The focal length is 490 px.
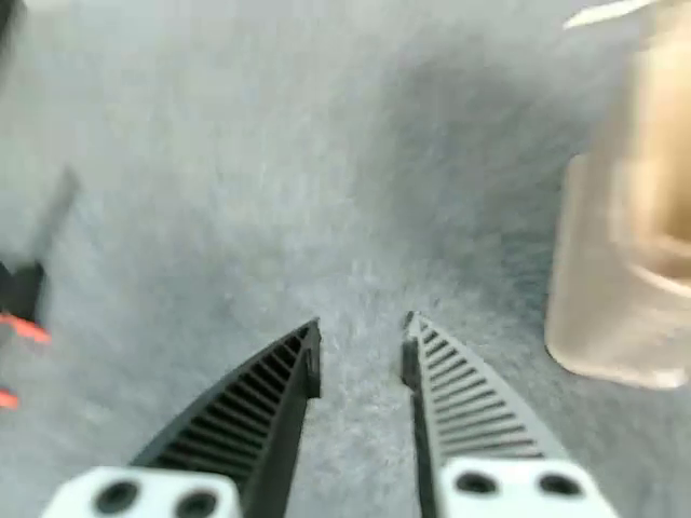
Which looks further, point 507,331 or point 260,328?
point 260,328

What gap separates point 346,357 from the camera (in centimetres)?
29.8

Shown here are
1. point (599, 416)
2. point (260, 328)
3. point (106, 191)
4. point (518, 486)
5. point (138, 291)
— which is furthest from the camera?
point (106, 191)

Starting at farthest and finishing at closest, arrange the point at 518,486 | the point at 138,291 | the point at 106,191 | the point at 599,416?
the point at 106,191
the point at 138,291
the point at 599,416
the point at 518,486

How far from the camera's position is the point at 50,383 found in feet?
1.125

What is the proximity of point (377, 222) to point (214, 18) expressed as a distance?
0.241m

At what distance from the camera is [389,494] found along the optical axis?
0.881ft

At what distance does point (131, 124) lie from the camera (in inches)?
15.76

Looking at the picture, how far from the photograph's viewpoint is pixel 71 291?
14.29 inches

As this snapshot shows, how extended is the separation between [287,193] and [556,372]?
20.5 cm

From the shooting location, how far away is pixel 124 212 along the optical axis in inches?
14.73

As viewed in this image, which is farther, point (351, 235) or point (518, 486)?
point (351, 235)

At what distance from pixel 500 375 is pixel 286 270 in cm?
14.8

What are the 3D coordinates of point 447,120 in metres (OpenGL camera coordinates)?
(0.070, 0.094, -0.331)

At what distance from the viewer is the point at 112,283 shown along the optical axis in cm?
35.7

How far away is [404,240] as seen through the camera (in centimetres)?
31.3

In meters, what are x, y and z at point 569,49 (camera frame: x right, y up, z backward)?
(0.150, 0.140, -0.325)

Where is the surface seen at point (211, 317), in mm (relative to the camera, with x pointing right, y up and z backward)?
(-90, -40, -329)

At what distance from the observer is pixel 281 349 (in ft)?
0.393

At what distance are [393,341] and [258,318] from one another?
0.091 metres
